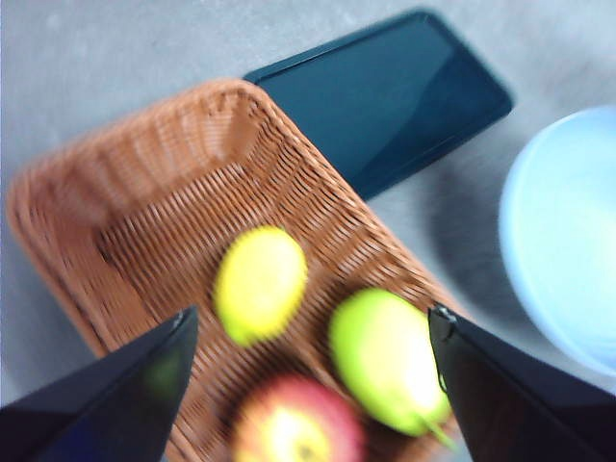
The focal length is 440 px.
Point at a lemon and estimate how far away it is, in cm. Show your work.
Location: (261, 283)
Edge pixels: (228, 334), (289, 236)
Size in the image = sqrt((289 - 228)^2 + (334 - 236)^2) = 115 px
True size ≈ 7.7 cm
Depth = focal length * true size / size in the image = 440 * 7.7 / 115 = 29.5 cm
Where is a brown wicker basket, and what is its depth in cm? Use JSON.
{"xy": [145, 173], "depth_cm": 33.9}
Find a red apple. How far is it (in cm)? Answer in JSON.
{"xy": [294, 427], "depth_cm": 24.0}
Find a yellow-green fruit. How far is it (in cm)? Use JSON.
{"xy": [390, 361], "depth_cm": 26.2}
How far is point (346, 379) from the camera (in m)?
0.276
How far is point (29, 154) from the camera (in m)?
0.349
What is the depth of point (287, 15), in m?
0.467
